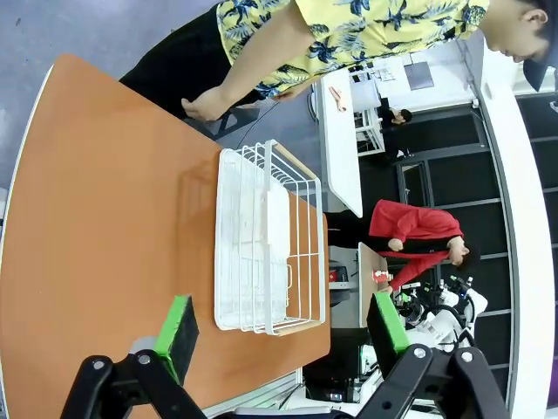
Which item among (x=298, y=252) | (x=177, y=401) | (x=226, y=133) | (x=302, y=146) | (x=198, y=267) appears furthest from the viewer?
(x=302, y=146)

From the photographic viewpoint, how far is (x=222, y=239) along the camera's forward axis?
689mm

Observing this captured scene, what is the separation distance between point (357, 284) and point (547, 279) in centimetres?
375.8

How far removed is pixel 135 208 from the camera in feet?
1.64

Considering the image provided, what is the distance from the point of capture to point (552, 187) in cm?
370.7

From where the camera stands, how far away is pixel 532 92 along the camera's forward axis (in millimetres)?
4097

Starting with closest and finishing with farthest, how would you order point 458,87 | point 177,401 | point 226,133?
point 177,401
point 226,133
point 458,87

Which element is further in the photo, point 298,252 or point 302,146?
point 302,146

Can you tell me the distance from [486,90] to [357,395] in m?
5.48

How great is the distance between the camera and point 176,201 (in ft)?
1.95

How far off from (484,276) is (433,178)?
1.89m

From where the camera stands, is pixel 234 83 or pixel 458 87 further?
pixel 458 87

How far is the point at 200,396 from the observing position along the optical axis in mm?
551

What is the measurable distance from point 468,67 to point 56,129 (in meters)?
6.53

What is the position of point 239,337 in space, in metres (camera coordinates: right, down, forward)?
(-0.093, 0.290, 0.704)

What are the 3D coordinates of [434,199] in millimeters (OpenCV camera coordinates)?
(2660, -253, 4951)

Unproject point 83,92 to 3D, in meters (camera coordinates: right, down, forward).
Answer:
(-0.315, -0.196, 0.416)

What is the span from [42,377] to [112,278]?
0.20 m

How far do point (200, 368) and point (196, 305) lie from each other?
0.436 ft

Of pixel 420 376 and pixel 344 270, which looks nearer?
pixel 420 376

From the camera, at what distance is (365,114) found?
154.74 inches

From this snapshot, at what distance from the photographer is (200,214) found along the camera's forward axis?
65.0cm

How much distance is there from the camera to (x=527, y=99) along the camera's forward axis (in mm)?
4172
